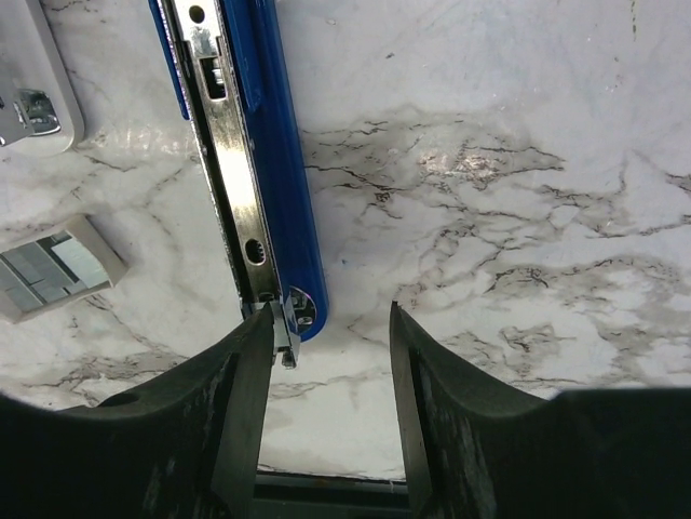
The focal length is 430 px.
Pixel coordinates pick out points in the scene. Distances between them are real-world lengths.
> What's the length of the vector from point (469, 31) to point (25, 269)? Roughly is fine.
Best guess: 19 cm.
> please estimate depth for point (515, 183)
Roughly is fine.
Depth: 16 cm.
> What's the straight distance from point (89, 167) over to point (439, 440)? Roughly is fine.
~16 cm
